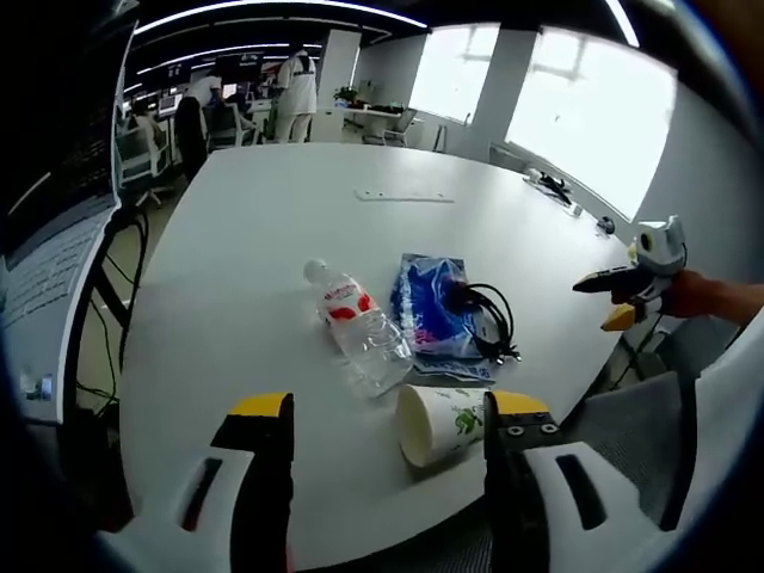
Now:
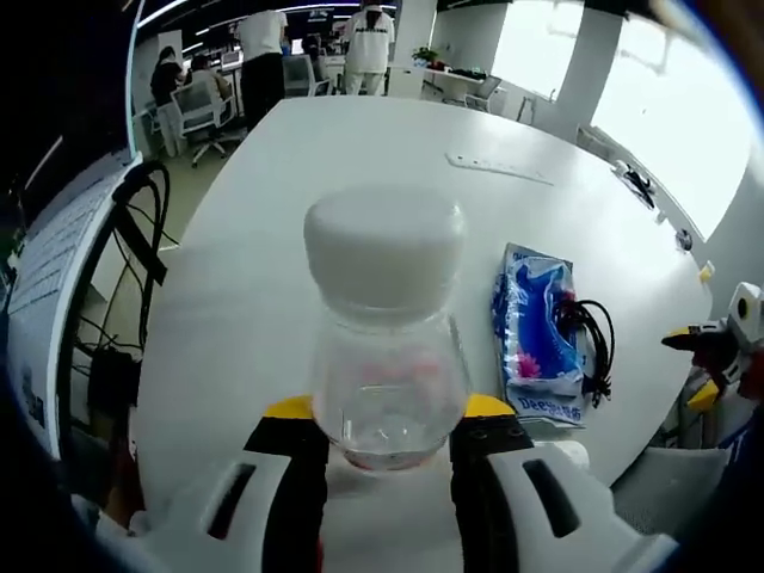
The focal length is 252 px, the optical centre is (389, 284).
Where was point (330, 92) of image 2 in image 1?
[256, 139]
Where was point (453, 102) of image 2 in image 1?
[371, 138]
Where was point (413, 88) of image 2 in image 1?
[334, 129]
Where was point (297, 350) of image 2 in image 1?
[246, 349]
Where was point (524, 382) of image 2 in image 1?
[422, 349]
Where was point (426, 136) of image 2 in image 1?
[339, 177]
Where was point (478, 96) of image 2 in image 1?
[395, 130]
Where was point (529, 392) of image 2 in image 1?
[429, 356]
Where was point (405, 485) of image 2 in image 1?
[343, 441]
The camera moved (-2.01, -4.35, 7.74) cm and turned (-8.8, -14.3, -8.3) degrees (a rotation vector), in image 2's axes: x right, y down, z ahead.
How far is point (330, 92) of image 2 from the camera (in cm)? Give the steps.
In image 1: (256, 139)
Lens distortion: too large to triangulate
Depth by eye ≈ 203.7 cm
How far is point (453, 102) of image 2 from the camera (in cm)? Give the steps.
In image 1: (371, 138)
Lens distortion: too large to triangulate
Depth by eye ≈ 266.8 cm
